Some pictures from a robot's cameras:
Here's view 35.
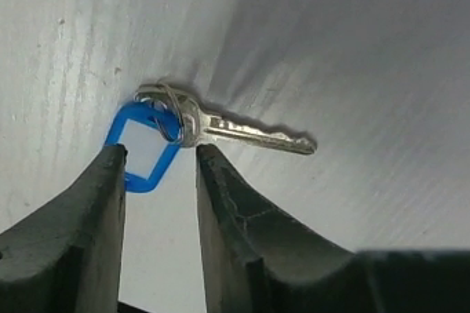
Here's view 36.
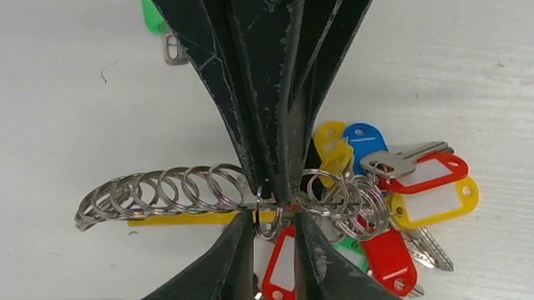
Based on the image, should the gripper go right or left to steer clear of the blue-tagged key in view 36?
left
